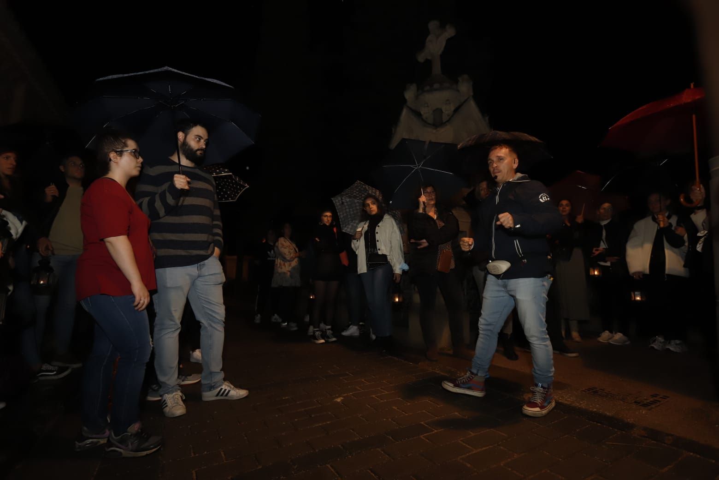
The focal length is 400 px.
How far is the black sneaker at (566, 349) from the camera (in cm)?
507.8
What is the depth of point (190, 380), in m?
4.18
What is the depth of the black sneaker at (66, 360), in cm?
440.2
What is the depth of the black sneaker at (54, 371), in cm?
415.2
